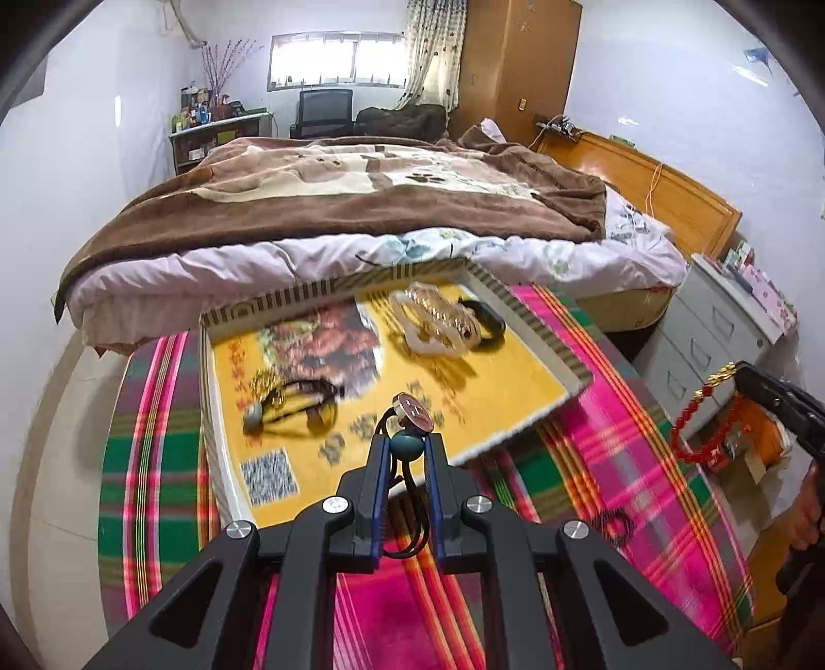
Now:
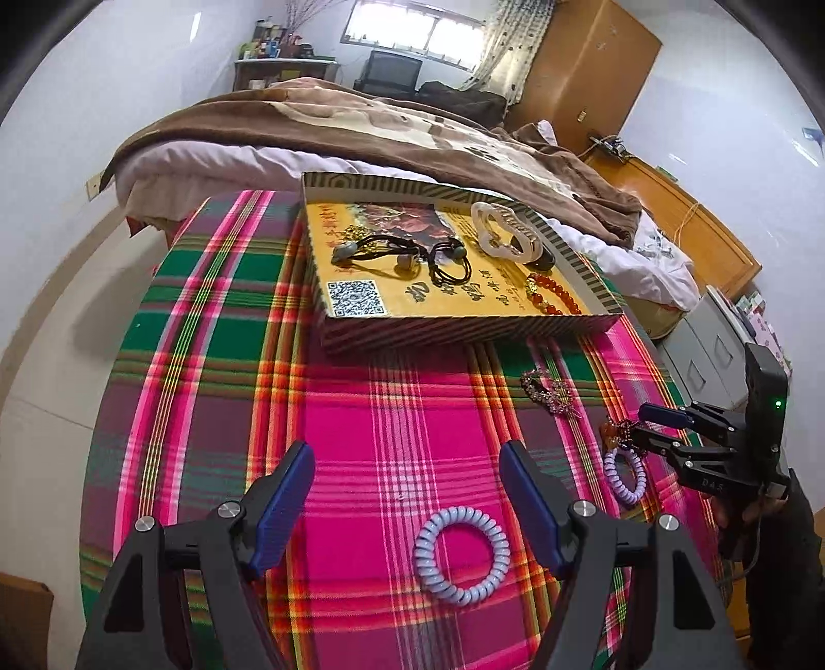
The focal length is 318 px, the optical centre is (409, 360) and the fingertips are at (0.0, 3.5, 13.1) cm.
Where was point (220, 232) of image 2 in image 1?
[143, 408]
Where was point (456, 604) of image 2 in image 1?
out of view
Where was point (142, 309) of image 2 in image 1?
[102, 511]
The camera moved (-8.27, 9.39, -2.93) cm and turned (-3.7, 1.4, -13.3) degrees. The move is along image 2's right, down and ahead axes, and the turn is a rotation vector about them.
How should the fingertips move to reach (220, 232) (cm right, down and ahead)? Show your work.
Match in image 1: (143, 408)
Lens distortion: too large to triangulate
Estimated depth ≈ 24.5 cm
Right of the camera ≈ -17.9 cm
Down from the camera ≈ -12.2 cm
Offset = (right, down, depth) - fingertips = (-17.9, -12.2, 24.5) - (0.0, 3.5, 13.1) = (-17.9, -15.7, 11.4) cm
If I closed now, would that point be between the fingertips? no
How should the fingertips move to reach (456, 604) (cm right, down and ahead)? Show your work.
Match in image 1: out of view, so can't triangulate
Estimated depth ≈ 12.2 cm
Right of the camera ≈ 2.3 cm
Down from the camera ≈ 12.1 cm
Offset = (right, down, depth) - fingertips = (2.3, 12.1, 12.2) - (0.0, 3.5, 13.1) = (2.3, 8.6, -0.9) cm
If I closed now, would that point be between the fingertips? no
